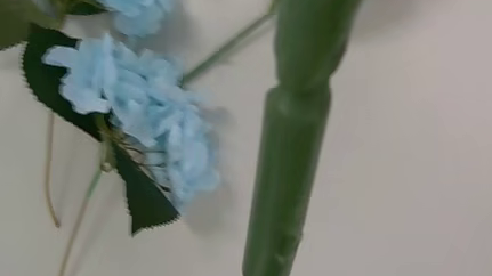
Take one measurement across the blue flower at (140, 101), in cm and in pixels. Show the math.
Real span ≈ 16.4 cm
Endpoints: (80, 43), (218, 176)
Span in the image = √((218 − 80)² + (176 − 43)²) = 192 px
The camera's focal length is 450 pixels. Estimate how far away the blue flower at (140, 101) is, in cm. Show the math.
Depth = focal length × real span ÷ span in the image = 450 × 16.4 ÷ 192 = 38.4 cm
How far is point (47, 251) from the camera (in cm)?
44.9
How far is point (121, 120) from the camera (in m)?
0.329
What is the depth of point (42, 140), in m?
0.456
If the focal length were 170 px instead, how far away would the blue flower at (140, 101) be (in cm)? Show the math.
Depth = focal length × real span ÷ span in the image = 170 × 16.4 ÷ 192 = 14.5 cm
